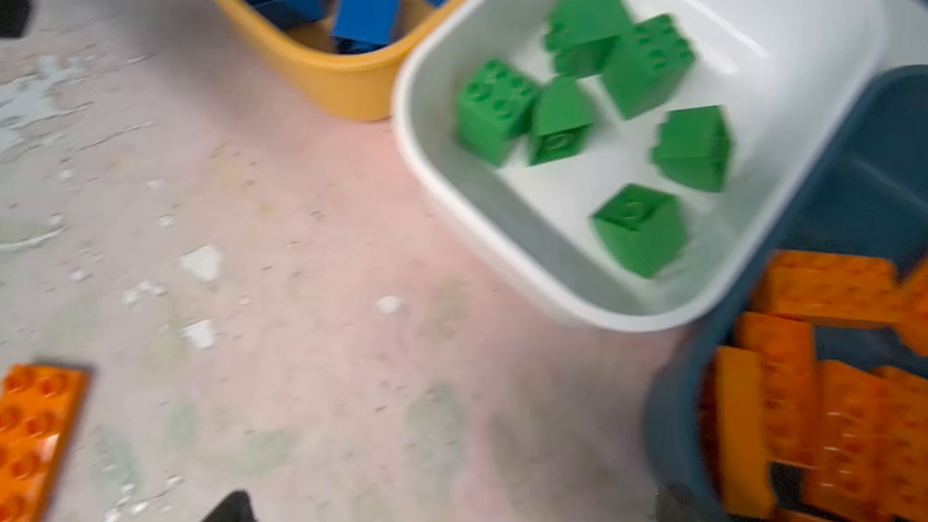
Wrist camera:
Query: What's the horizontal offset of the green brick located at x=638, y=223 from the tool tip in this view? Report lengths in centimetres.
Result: right by 9.8cm
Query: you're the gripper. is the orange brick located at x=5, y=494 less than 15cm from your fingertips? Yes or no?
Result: no
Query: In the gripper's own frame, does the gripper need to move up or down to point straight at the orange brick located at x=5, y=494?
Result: down
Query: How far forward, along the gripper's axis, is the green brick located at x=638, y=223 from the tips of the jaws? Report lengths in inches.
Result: 6.2in
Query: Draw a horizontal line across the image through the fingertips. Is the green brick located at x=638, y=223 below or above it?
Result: above
